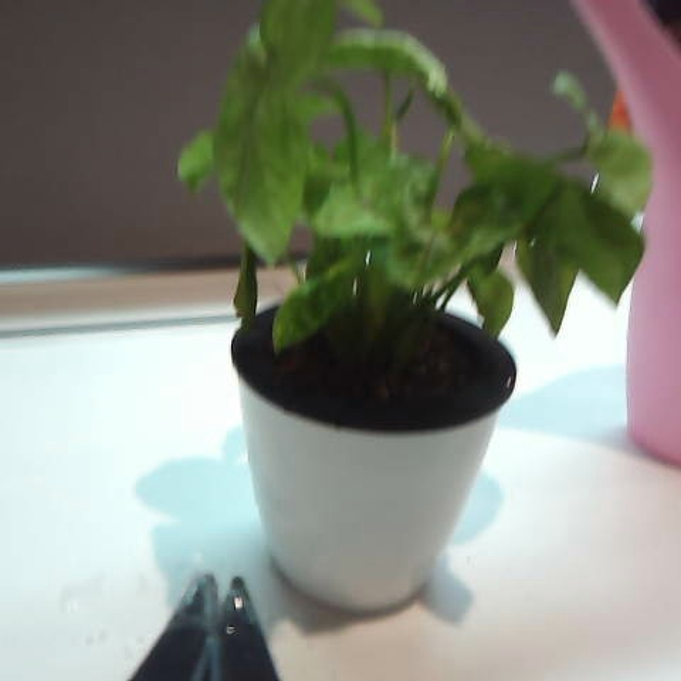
Input: What forward advance puts the fingertips level with the potted plant at pixel (375, 390)?
Output: 6.7 inches
Input: Need to know: does aligning with the potted plant at pixel (375, 390) require a leftward move of the jaws?
Output: no
